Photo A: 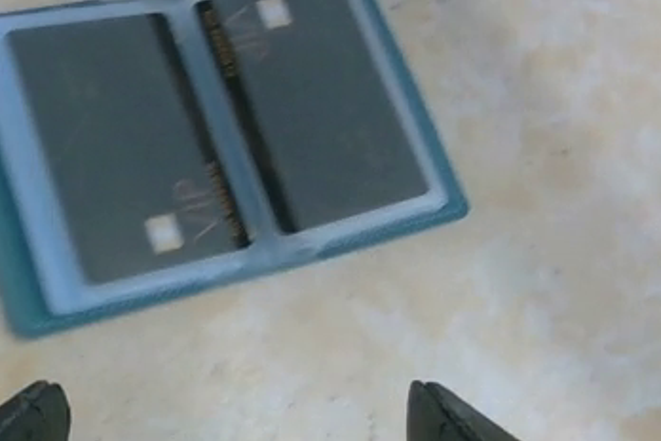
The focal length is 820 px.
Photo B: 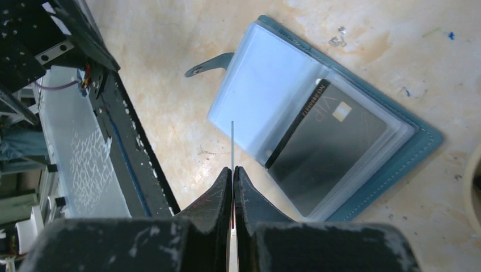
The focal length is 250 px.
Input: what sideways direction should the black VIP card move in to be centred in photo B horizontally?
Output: left
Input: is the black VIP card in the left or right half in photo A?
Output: left
